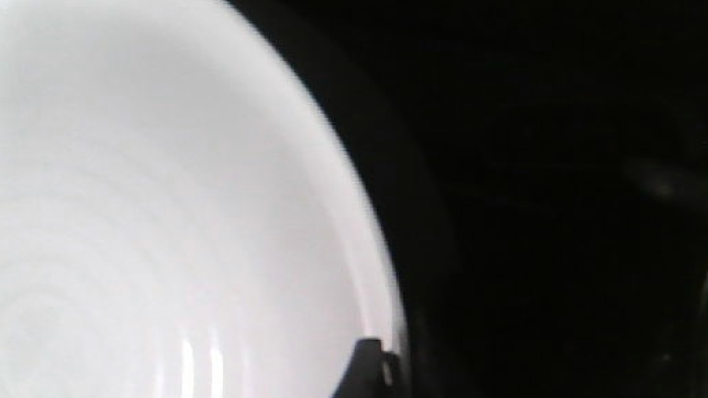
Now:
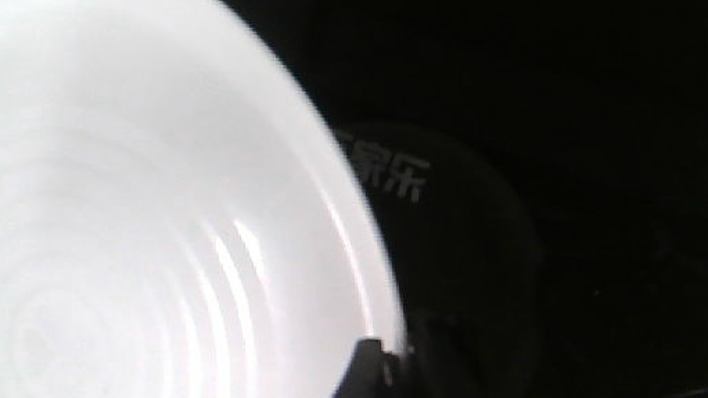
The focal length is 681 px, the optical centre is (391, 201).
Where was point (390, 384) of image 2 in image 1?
on the gripper
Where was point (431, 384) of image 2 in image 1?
on the gripper
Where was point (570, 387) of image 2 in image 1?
out of view
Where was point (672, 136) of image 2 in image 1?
out of view
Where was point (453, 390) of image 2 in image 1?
on the gripper
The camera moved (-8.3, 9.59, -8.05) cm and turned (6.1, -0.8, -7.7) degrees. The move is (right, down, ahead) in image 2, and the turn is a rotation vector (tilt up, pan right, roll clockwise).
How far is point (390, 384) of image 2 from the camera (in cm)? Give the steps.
Match in image 1: it moves with the camera, so can't triangulate
Depth ≈ 9.4 cm
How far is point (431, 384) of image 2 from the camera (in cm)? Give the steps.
Match in image 1: it moves with the camera, so can't triangulate
Depth ≈ 8.7 cm
